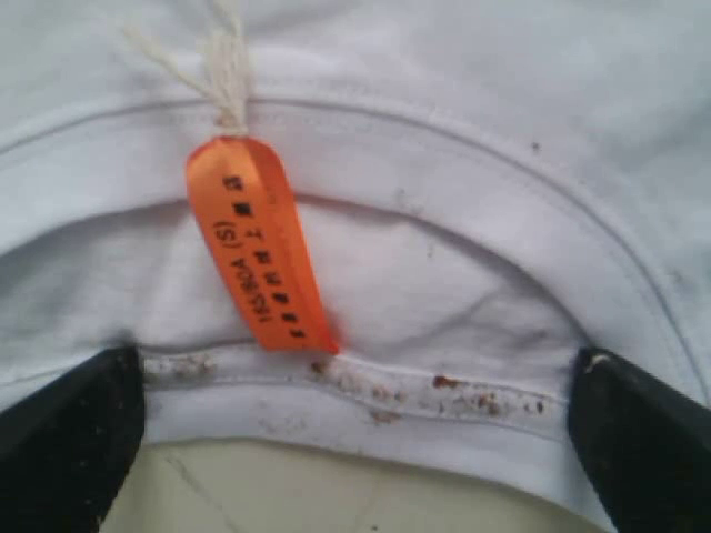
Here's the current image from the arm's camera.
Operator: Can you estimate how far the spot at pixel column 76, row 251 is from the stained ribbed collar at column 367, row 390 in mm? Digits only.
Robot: 69
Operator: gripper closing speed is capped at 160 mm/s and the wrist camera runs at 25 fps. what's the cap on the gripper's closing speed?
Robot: the closing speed is capped at 160 mm/s.
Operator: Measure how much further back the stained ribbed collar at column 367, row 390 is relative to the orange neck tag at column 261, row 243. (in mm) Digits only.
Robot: 25
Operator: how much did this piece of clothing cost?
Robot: can't tell from the photo
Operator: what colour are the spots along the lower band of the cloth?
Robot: brown, a bit rusty looking
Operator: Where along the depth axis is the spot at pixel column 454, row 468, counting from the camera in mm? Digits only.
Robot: 129
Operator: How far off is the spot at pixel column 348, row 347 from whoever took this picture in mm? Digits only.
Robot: 120
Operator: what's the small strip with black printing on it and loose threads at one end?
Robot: it's a fabric label attached to the garment.
